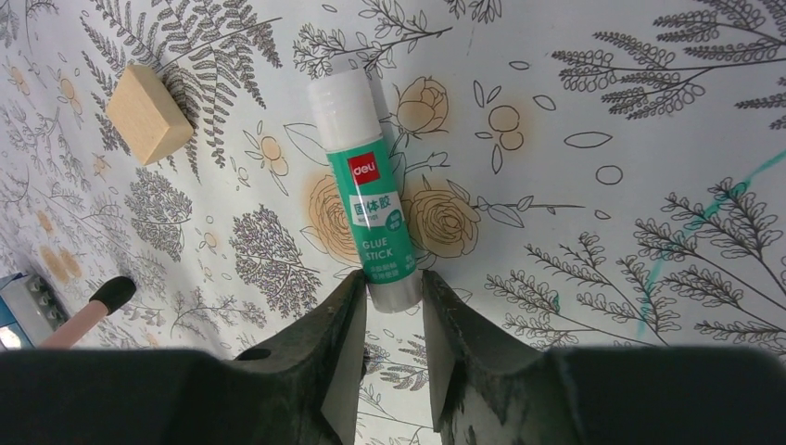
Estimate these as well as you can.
Can I get the width of the glue stick? In centimetres, please. No need to be exact. Answer in JSON.
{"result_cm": 2}
Give the true size of the glue stick along its longest axis. In centimetres, please. No need to be exact. Answer in JSON.
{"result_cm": 8}
How far back from the lens is the glue stick? In centimetres, please. No need to be exact. Answer in JSON.
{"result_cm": 12}
